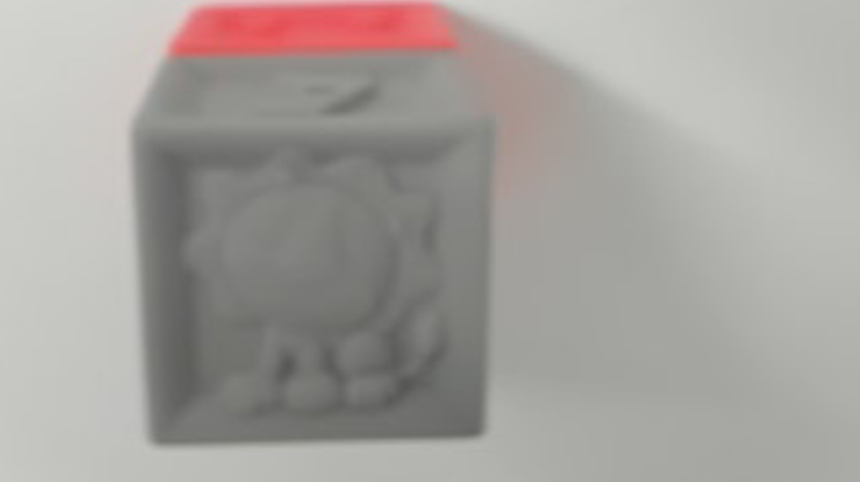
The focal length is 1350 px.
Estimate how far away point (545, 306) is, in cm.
32.0
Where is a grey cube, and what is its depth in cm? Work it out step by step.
Location: (312, 145)
Edge pixels: (140, 223), (488, 223)
Span in pixels = 488 - 140 = 348 px
True span ≈ 5.4 cm
Distance from the camera = focal length * true span / span in pixels = 1350 * 5.4 / 348 = 20.9 cm
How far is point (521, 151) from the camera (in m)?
0.309
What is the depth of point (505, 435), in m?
0.330
